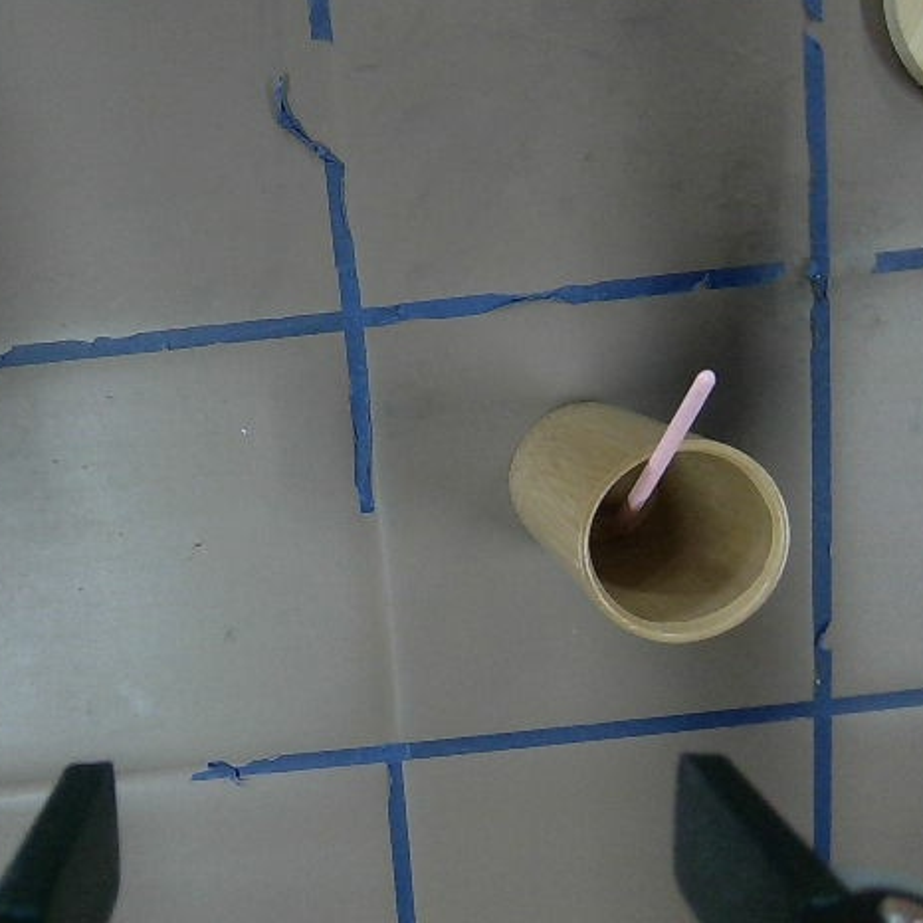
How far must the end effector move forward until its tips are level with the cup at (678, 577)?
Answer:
248 millimetres
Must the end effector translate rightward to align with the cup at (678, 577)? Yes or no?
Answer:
yes
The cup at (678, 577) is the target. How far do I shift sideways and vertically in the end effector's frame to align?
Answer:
right by 146 millimetres, down by 23 millimetres
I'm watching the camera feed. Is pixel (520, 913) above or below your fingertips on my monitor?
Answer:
below
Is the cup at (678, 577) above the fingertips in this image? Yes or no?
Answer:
yes
